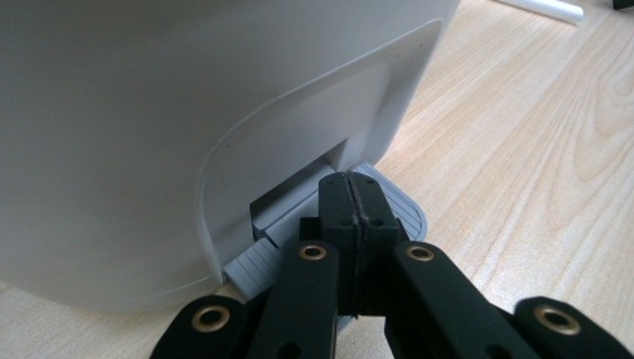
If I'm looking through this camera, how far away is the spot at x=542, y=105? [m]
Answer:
0.187 m.
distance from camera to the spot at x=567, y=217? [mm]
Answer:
141 mm.
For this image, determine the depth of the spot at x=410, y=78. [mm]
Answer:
101 mm.
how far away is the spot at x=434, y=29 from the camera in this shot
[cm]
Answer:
7.9 cm.
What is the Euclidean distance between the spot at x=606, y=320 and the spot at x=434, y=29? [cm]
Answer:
12.0 cm.
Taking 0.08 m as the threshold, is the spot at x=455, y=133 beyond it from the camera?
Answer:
Yes.
